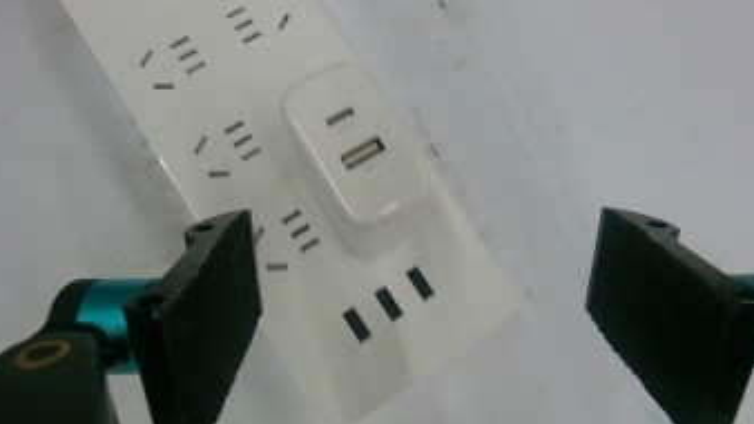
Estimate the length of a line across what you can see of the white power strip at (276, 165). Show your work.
Physical size ≈ 8.3 cm
Edge pixels: (201, 217), (380, 96)
Size in pixels = sqrt((380 - 201)^2 + (217 - 96)^2) = 216 px
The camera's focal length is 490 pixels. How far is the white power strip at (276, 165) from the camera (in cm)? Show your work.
Depth = focal length * physical size / size in pixels = 490 * 8.3 / 216 = 18.8 cm
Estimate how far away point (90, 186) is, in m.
0.208
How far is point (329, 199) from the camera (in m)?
0.184
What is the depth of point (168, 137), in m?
0.184
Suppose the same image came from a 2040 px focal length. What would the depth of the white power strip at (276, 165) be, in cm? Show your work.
Depth = focal length * physical size / size in pixels = 2040 * 8.3 / 216 = 78.4 cm
